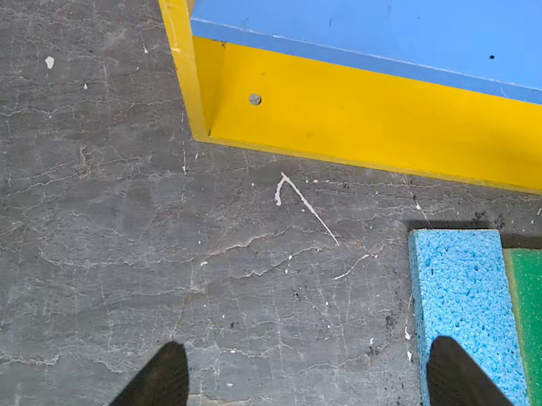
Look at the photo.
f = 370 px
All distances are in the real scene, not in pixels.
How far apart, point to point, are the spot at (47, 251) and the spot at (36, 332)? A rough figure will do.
5 cm
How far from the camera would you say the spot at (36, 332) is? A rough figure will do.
27 cm
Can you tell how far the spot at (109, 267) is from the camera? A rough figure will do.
28 cm
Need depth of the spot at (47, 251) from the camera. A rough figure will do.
28 cm
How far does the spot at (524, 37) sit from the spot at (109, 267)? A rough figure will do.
29 cm
